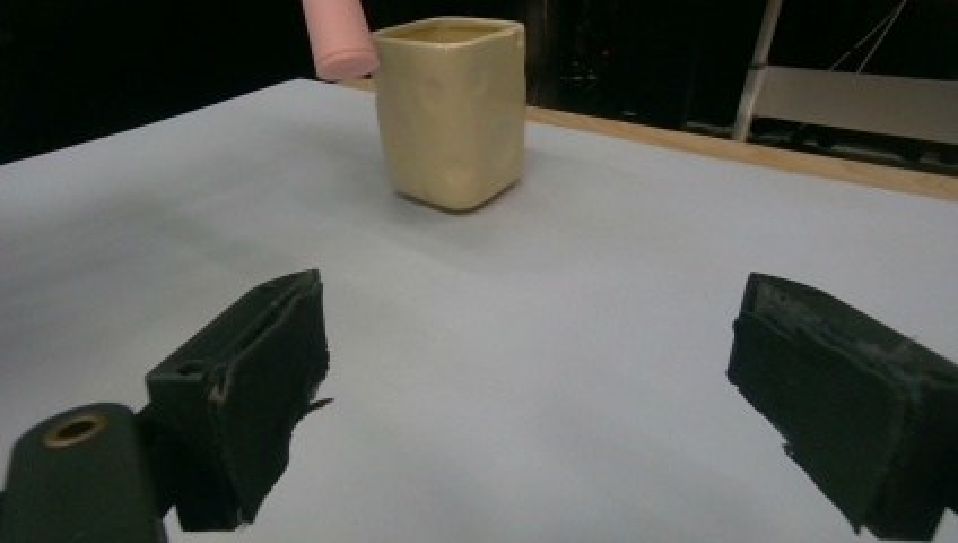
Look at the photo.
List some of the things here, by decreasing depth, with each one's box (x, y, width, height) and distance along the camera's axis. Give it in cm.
- beige ceramic cup: [373, 18, 153, 192], 28.7 cm
- pink cylindrical object: [303, 0, 74, 81], 23.6 cm

